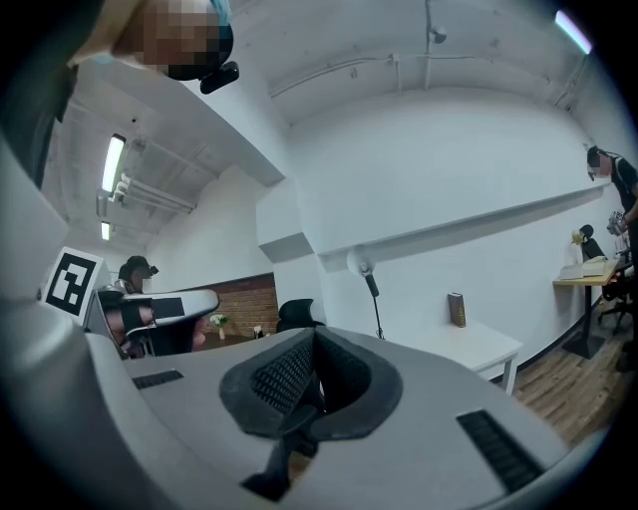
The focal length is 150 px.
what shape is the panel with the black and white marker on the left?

roughly square

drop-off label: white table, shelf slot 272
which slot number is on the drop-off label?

slot 272

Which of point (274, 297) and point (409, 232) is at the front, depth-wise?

point (409, 232)

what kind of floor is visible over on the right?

wood-look planks

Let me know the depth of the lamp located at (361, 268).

73.9 centimeters

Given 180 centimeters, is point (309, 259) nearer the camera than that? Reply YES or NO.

YES

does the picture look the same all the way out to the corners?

no, the fisheye view is bowed and the corners fade to black.

